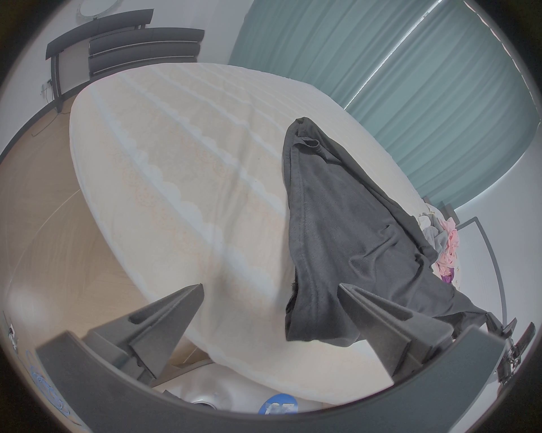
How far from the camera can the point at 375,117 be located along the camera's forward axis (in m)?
1.038

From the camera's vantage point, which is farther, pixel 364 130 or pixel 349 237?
pixel 364 130

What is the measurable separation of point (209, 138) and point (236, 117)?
0.080 meters

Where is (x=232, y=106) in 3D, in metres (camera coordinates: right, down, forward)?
(-0.068, -0.199, 0.223)

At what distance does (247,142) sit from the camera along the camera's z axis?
191 millimetres

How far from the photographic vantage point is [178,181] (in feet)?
0.408

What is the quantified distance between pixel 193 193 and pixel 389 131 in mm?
1708

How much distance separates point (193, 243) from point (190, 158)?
9.4 centimetres

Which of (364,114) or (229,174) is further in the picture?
(364,114)

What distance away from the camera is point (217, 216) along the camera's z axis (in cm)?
12.7

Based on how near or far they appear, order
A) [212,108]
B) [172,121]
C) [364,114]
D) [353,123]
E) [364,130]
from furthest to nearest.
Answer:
1. [364,114]
2. [364,130]
3. [353,123]
4. [212,108]
5. [172,121]

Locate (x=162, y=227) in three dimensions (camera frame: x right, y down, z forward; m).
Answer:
(-0.088, 0.010, 0.103)

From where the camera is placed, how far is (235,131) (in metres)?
0.191

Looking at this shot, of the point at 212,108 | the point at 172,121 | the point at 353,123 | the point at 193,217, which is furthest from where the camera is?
the point at 353,123

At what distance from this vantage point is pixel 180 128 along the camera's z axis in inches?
5.94

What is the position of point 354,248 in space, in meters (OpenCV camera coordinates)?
(0.109, 0.043, 0.171)

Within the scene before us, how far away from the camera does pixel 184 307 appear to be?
0.067 m

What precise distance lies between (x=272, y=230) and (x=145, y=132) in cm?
19.0

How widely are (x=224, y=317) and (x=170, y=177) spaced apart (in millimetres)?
132

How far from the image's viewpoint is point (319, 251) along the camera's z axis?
0.478 ft

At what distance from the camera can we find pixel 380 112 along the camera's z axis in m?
0.980

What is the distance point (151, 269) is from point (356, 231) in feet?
0.784
